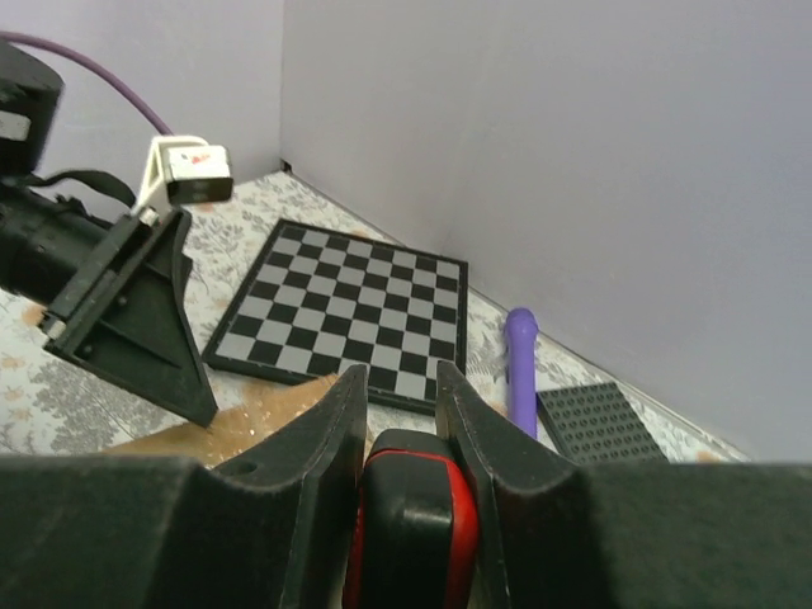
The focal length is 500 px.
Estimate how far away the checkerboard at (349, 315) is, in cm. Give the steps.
Actual span ≈ 31.1 cm
Edges: (238, 291), (464, 340)
Span in pixels = sqrt((464 - 238)^2 + (340 - 291)^2) = 231 px
Distance from the camera = focal length * actual span / span in pixels = 500 * 31.1 / 231 = 67.3 cm
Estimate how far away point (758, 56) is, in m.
0.491
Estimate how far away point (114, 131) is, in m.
0.704
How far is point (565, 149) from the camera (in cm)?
64.4
